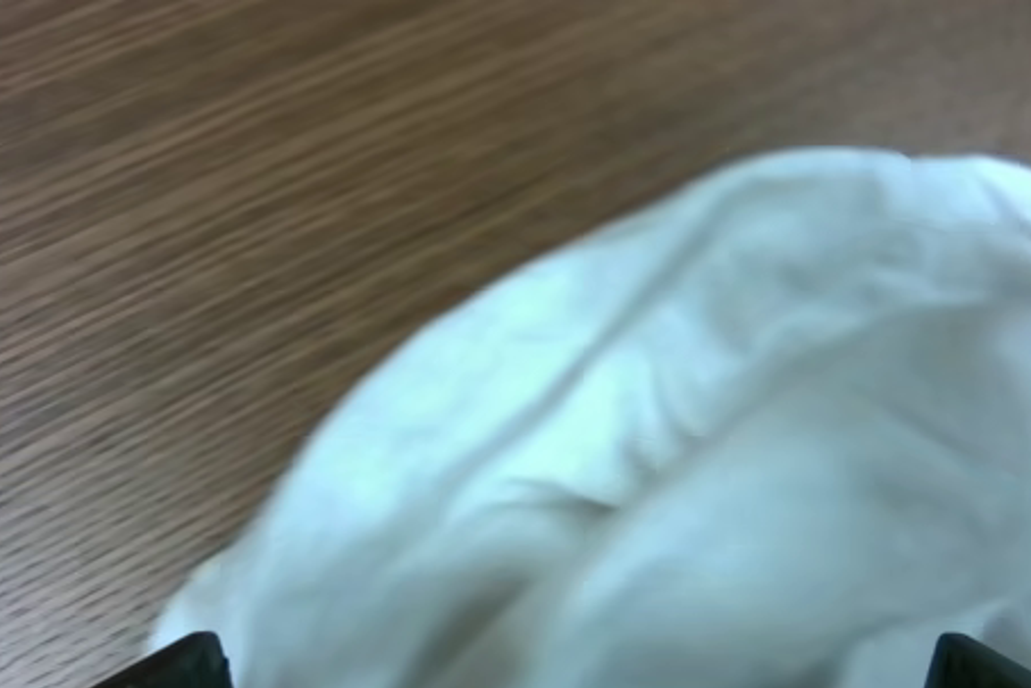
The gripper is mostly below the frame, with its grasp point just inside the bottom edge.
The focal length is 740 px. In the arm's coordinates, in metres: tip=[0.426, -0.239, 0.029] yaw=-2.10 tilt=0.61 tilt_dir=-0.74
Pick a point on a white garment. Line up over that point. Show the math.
White garment: at (884, 405)
Where the gripper would land: (551, 630)
Gap right in the image ≈ 0.064 m
Gap up in the image ≈ 0.041 m
Image right, in the arm's axes = (cos(yaw), sin(yaw)) = (cos(-2.10), sin(-2.10)) = (-0.505, -0.863)
Image up, in the arm's axes = (-sin(yaw), cos(yaw)) = (0.863, -0.505)
Move = gap right × image right + gap up × image up = 0.064 × (-0.505, -0.863) + 0.041 × (0.863, -0.505) = (0.003, -0.076) m
Goal = tip + move = (0.426, -0.239) + (0.003, -0.076) = (0.429, -0.315) m
Length of the move = √(0.003² + (-0.076)²) = 0.076 m
Already lined up (within 0.02 m)? 0.076 ≥ 0.02, so no
